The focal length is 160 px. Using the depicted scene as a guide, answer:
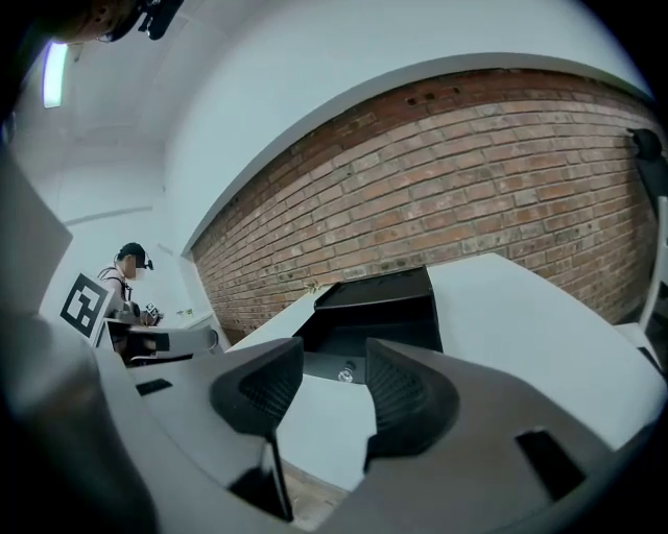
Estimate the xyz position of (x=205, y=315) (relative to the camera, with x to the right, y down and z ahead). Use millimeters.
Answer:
(-989, 395, 953)

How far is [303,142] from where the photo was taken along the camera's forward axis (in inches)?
23.96

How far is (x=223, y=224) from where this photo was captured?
1.009m

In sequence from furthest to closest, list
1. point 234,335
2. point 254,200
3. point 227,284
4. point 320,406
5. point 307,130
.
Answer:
point 234,335 → point 227,284 → point 254,200 → point 307,130 → point 320,406

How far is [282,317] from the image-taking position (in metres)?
0.531

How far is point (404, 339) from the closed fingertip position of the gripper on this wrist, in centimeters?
19.9

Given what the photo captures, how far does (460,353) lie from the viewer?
0.169 meters

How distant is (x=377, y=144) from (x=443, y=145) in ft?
0.776

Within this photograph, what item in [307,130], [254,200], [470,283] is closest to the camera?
[470,283]

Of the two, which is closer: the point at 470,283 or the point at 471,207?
the point at 470,283

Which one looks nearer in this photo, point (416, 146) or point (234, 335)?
point (416, 146)

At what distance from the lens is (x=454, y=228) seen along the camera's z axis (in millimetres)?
462

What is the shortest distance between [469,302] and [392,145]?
556 millimetres

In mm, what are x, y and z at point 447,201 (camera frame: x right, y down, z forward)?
(379, -210, 451)

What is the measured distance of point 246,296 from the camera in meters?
1.079

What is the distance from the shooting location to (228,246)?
1.041m

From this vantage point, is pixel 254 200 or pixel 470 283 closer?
pixel 470 283

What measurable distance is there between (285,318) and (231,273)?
0.884 metres

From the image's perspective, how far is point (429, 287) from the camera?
23.1cm

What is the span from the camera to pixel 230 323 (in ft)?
4.528

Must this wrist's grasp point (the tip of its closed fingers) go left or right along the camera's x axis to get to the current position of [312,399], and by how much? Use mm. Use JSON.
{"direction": "left", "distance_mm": 26}

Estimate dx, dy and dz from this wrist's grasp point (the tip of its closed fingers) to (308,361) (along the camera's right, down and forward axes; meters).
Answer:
(-0.035, 0.096, 0.108)

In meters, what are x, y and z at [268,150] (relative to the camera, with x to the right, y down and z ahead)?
(-0.291, -0.487, 0.564)

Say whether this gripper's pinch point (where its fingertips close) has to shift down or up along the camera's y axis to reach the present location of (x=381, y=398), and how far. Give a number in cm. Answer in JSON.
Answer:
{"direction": "down", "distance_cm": 2.8}

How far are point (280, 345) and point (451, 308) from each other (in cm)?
33.1

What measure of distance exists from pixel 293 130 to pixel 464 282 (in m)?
0.773

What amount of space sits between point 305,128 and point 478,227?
2.440ft
